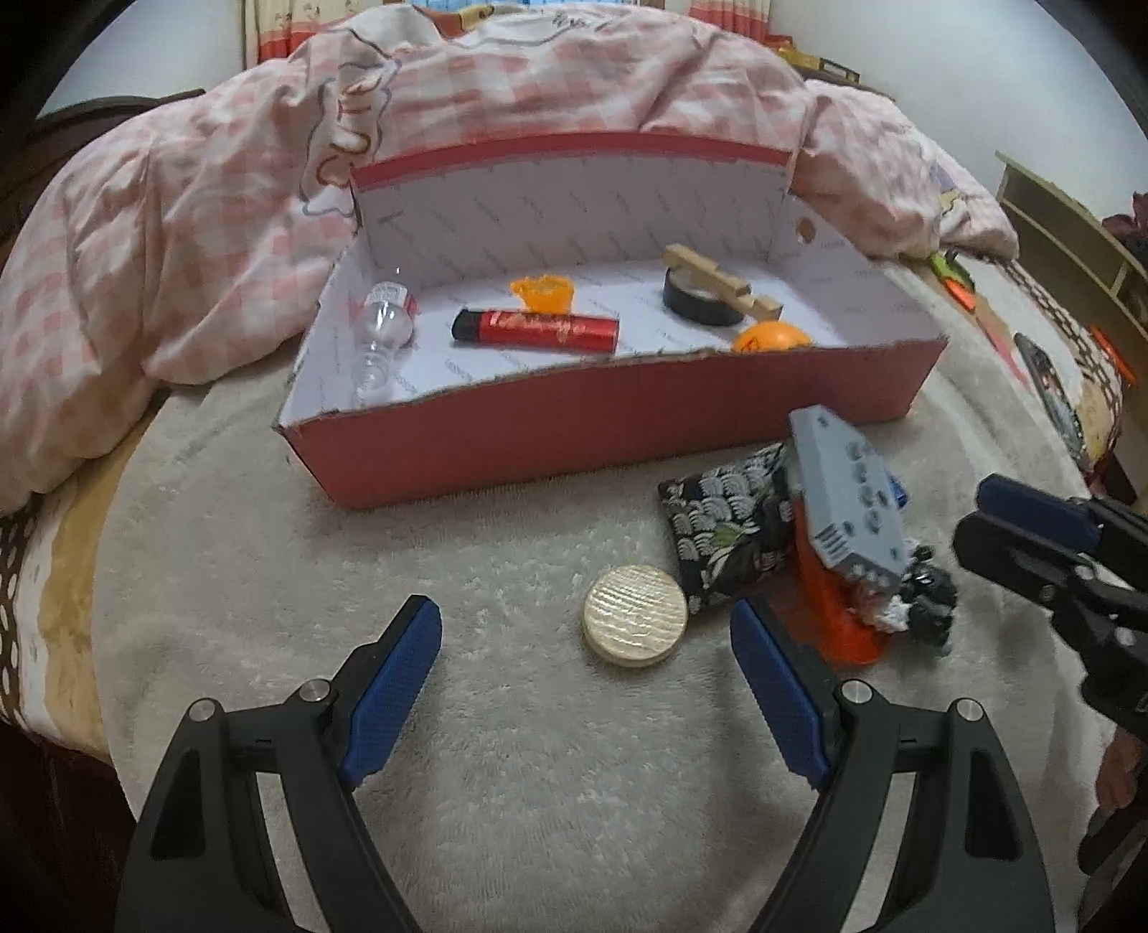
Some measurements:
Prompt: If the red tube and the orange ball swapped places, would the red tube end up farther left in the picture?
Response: No.

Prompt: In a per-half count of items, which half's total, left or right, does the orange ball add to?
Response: Right.

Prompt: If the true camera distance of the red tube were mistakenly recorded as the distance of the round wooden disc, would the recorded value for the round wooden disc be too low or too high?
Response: Too high.

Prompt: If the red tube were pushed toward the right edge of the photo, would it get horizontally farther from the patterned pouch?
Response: No.

